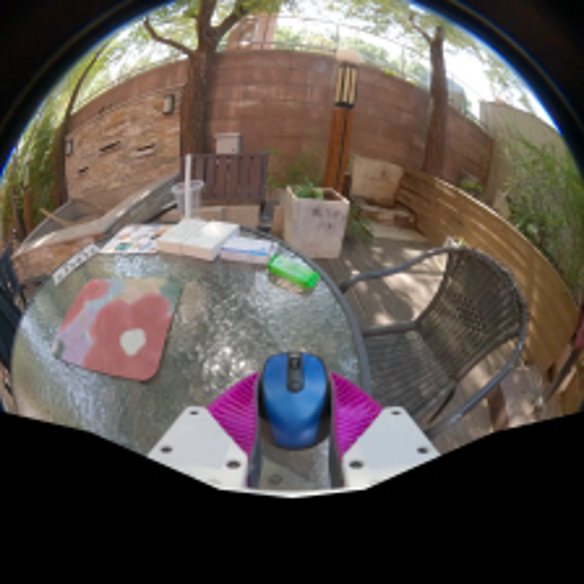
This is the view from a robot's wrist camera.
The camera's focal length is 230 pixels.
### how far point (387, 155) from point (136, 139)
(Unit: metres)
3.78 m

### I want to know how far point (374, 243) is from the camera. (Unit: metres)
2.26 m

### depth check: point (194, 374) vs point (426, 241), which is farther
point (426, 241)

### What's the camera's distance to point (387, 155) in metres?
2.90 m

